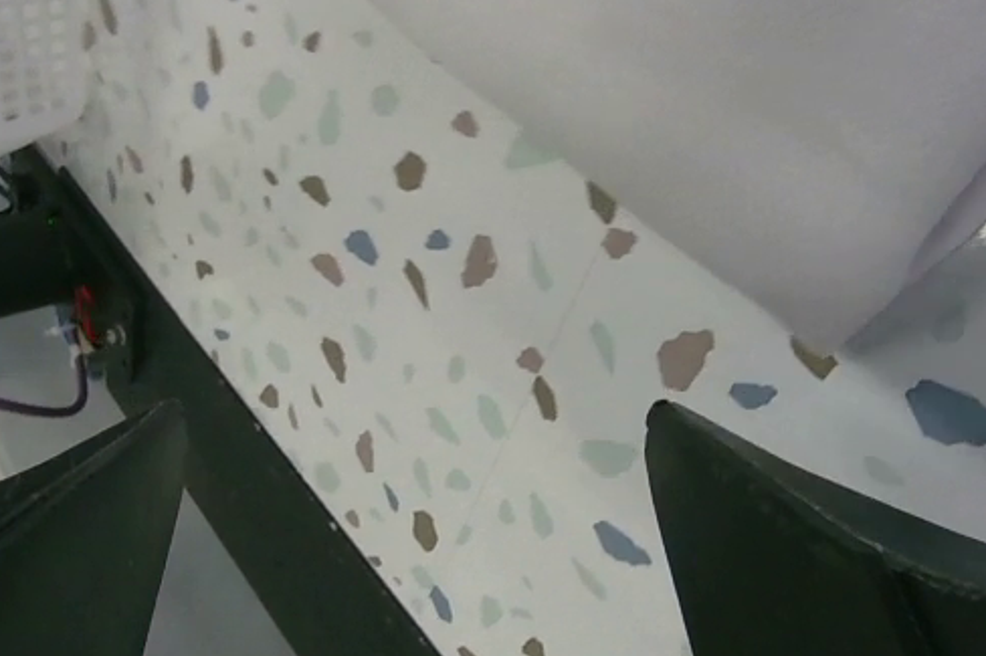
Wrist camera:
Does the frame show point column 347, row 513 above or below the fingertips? below
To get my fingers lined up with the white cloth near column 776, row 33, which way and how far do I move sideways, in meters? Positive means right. 0.073
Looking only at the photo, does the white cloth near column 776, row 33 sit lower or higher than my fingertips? higher
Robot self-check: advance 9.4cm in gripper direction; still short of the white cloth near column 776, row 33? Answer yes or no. no
